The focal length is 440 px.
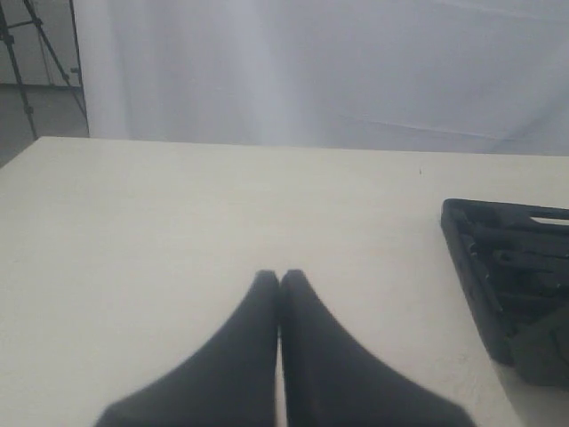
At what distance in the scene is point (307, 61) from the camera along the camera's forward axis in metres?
0.977

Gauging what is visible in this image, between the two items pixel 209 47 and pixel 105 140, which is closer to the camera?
pixel 105 140

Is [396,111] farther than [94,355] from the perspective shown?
Yes

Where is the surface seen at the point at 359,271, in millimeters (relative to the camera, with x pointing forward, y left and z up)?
(424, -74, -76)

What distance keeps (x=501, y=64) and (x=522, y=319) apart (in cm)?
81.6

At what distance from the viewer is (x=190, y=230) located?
475 millimetres

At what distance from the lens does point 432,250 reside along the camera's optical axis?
0.458 meters

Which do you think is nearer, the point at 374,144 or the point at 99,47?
the point at 99,47

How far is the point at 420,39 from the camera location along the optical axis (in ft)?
3.203

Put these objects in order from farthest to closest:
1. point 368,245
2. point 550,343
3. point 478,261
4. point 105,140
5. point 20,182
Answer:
point 105,140, point 20,182, point 368,245, point 478,261, point 550,343

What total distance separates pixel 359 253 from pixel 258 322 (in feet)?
1.237

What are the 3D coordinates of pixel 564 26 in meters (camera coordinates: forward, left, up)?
(0.939, -0.598, 0.356)

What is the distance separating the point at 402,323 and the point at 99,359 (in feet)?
0.786

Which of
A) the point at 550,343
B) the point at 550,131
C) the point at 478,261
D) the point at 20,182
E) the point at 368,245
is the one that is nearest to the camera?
the point at 550,343

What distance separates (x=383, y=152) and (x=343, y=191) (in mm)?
152

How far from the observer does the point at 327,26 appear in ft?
3.113

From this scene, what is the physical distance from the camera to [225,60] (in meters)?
0.952

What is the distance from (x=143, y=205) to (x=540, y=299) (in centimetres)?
41.2

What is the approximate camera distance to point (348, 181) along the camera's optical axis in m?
0.591

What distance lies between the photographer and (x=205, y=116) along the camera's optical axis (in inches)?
39.63

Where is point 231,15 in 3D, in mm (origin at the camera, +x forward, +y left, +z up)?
(916, 107, 371)

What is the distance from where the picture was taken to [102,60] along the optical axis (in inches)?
35.19

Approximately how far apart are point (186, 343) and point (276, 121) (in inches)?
28.96
